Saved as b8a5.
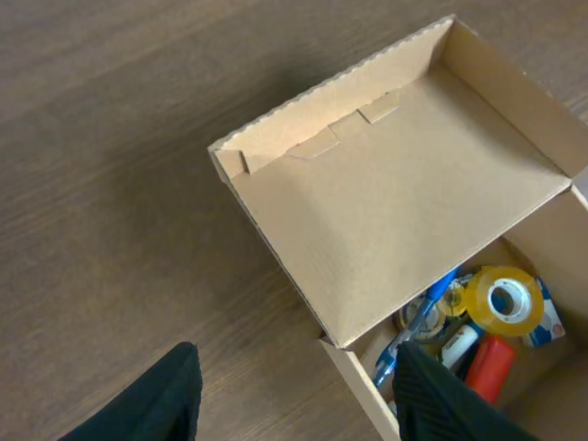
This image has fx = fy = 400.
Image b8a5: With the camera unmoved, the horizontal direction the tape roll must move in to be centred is left.
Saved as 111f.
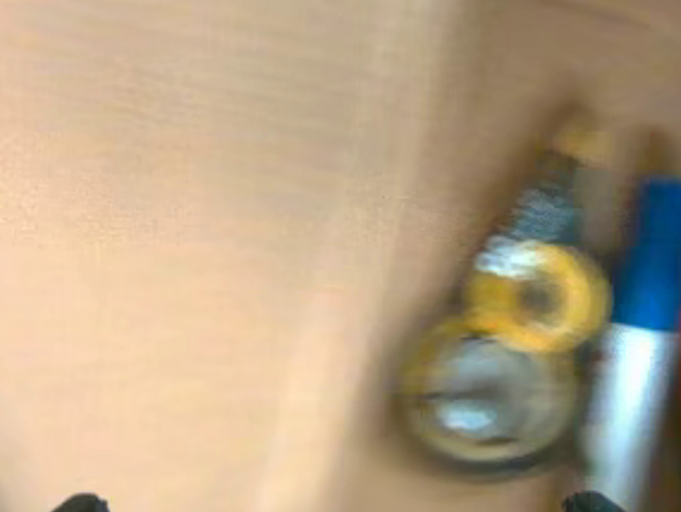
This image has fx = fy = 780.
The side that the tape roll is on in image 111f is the right.
